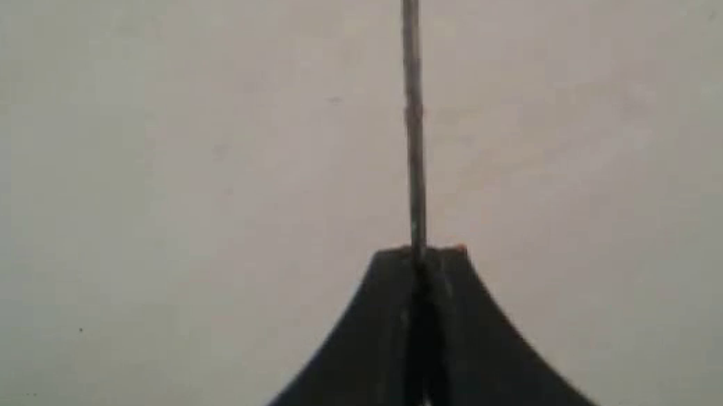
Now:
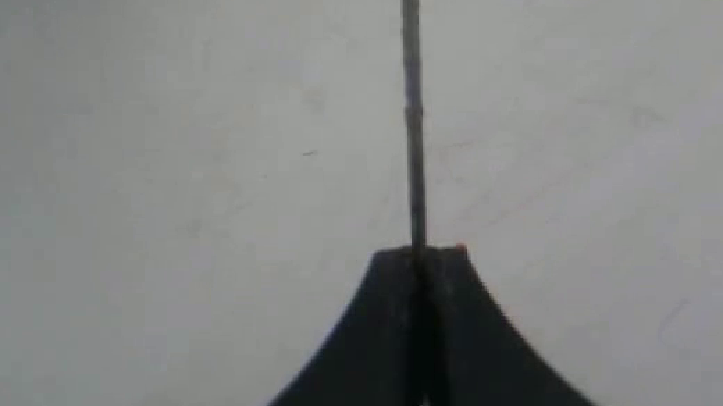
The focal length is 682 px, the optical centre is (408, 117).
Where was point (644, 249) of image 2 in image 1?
[622, 227]
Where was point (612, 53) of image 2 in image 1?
[621, 57]
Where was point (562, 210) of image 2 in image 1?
[558, 186]
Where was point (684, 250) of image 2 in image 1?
[656, 232]
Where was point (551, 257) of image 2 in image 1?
[542, 225]
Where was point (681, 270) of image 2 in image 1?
[651, 248]
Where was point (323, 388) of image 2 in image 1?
on the gripper
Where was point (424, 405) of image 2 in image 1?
on the gripper
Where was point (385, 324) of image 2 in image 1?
on the gripper
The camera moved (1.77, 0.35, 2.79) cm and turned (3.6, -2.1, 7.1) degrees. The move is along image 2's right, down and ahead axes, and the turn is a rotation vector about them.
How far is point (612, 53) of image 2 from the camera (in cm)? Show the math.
Match in image 1: (621, 57)
Lens distortion: small
Without the rotation = (621, 57) rotated by (-3.6, 2.1, -7.1) degrees = (641, 72)
Shift in x = 641 − 612 = 29 px
Pixels from centre = 641 − 408 = 233 px
Depth = (focal length × move right − pixels from centre × move ahead) / shift = (682 × 1.77 − 233 × 2.79) / 29 = (1207.14 − 650.07) / 29 = 557.07 / 29 = 19.2 cm
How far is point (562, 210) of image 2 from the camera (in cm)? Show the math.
Match in image 1: (558, 186)
Lens distortion: small
Without the rotation = (558, 186) rotated by (-3.6, 2.1, -7.1) degrees = (596, 209)
Shift in x = 596 − 562 = 34 px
Pixels from centre = 596 − 408 = 188 px
Depth = (focal length × move right − pixels from centre × move ahead) / shift = (682 × 1.77 − 188 × 2.79) / 34 = (1207.14 − 524.52) / 34 = 682.62 / 34 = 20.1 cm
